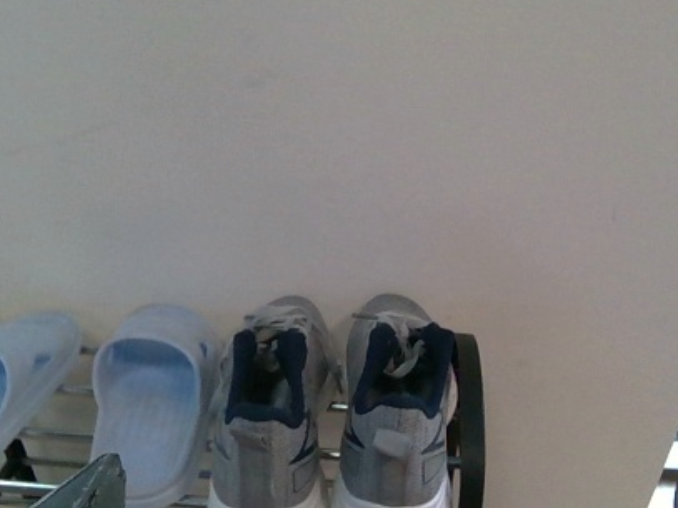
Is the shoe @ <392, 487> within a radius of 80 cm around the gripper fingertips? Yes
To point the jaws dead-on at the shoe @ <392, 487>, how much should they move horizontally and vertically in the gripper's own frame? Right 2.0 cm, down 22.7 cm
